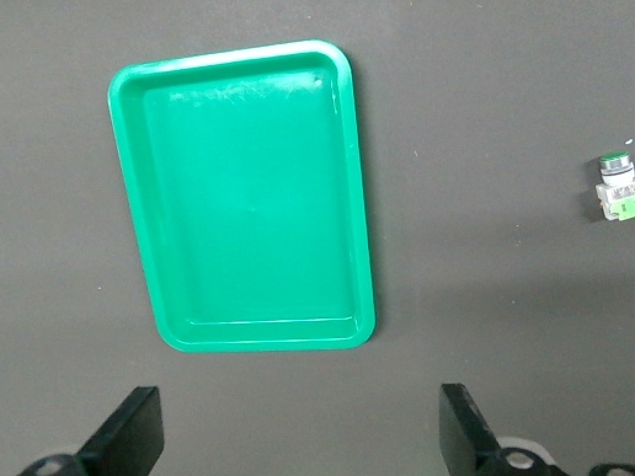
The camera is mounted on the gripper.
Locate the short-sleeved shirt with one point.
not in frame
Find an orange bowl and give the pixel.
can't see any orange bowl
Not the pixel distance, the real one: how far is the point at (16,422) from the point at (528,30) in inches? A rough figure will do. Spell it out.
thirty-three inches
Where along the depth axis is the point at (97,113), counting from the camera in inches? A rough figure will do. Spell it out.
twenty-two inches
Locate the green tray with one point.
(357,182)
